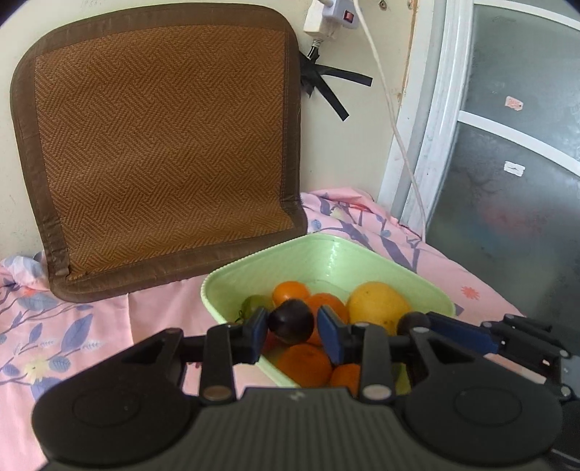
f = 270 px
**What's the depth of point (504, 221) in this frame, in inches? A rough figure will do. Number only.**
15

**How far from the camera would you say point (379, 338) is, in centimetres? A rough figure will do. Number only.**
9

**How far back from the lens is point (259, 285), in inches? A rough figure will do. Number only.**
10

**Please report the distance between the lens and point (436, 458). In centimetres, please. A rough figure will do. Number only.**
4

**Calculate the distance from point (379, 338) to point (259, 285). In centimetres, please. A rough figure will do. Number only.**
17

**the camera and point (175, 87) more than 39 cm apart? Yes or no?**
no

